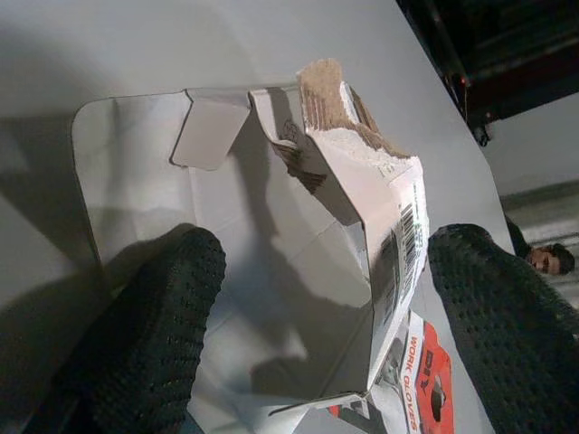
**Question:** What's the camera depth reading for the carton @ (x=298, y=270)?
a. 5.4 inches b. 2.6 inches
**Answer:** a

**Question:** Point (x=302, y=342) farther than point (x=150, y=322) by?
a. 4.0 inches b. 2.4 inches c. 1.4 inches d. 6.8 inches
**Answer:** b

**Question:** Which one is less deep in the scene, point (x=106, y=266) or point (x=263, y=398)?
a. point (x=263, y=398) b. point (x=106, y=266)
**Answer:** b

**Question:** Judge whether point (x=169, y=174) lies more than 7 inches away from the camera.
a. Yes b. No
**Answer:** b

